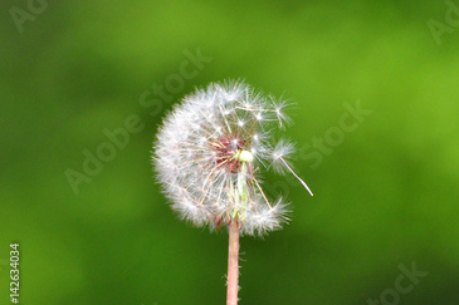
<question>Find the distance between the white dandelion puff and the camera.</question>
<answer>28.7 centimeters.</answer>
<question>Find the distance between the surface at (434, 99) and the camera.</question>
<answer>37.2 centimeters.</answer>
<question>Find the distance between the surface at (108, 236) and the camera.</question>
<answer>36.2 centimeters.</answer>
